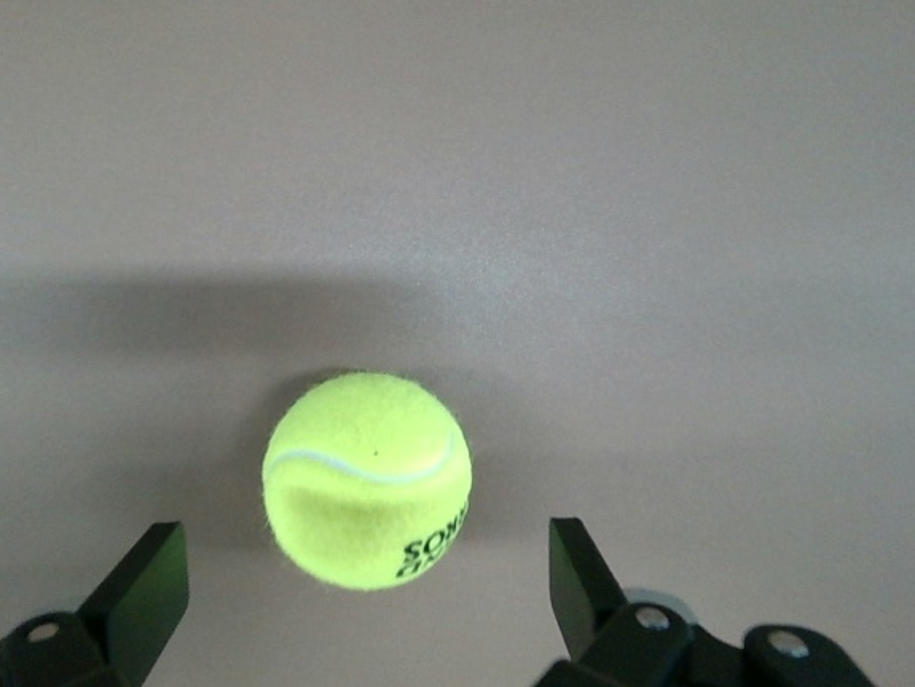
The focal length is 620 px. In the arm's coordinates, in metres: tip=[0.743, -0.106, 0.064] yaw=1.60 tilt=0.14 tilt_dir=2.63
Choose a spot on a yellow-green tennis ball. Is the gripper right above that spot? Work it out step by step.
Yellow-green tennis ball: at (367, 467)
Going straight down, the gripper lands at: (368, 531)
Error right in the image: about -0.001 m
Error up in the image: about 0.017 m
Image right, in the arm's axes = (cos(yaw), sin(yaw)) = (cos(1.60), sin(1.60)) = (-0.029, 1.000)
Image up, in the arm's axes = (-sin(yaw), cos(yaw)) = (-1.000, -0.029)
Move = error right * image right + error up * image up = -0.001 * (-0.029, 1.000) + 0.017 * (-1.000, -0.029) = (-0.017, -0.001) m
Goal = tip + move = (0.743, -0.106) + (-0.017, -0.001) = (0.726, -0.107) m
Length of the move = sqrt((-0.017)^2 + (-0.001)^2) = 0.017 m
Lined up (within 0.02 m)? 0.017 < 0.02, so yes
